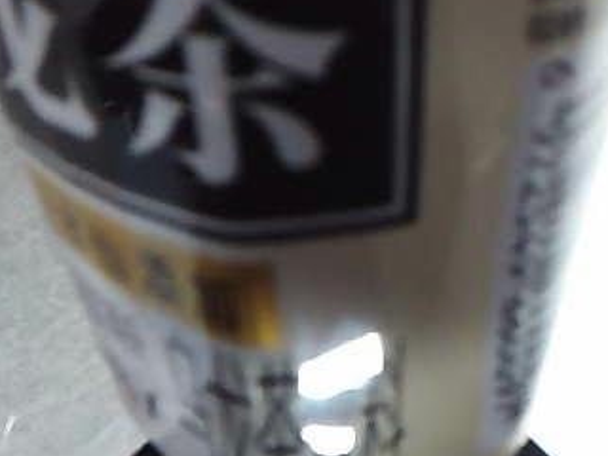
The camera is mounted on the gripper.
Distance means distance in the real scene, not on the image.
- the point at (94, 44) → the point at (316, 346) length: 2.7 cm
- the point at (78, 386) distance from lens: 39.0 cm
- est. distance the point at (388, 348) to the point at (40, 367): 32.3 cm
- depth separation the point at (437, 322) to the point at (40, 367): 29.7 cm
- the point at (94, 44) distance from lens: 5.3 cm
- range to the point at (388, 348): 6.5 cm
